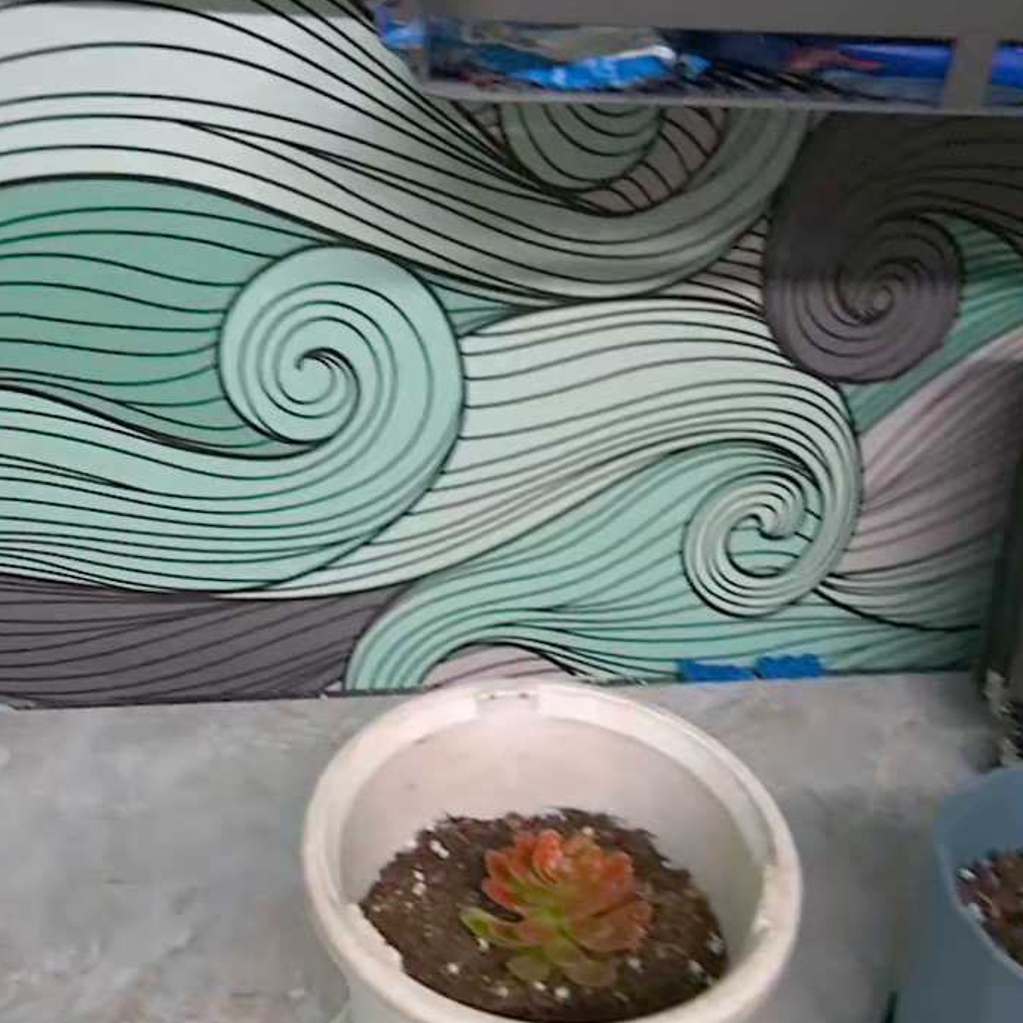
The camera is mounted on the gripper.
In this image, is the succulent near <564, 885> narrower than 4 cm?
Nope
